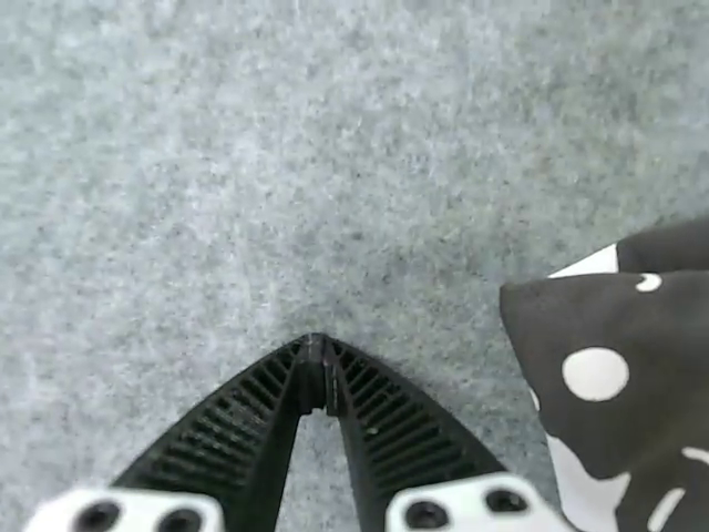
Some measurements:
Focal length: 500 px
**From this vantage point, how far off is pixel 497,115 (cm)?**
Depth: 11.1 centimeters.

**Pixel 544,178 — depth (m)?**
Roughly 0.112 meters.

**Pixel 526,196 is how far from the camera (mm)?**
It's 113 millimeters away.

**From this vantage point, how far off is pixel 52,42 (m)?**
Around 0.114 meters.

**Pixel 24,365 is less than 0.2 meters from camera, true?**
Yes.

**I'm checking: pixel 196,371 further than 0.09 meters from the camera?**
Yes.

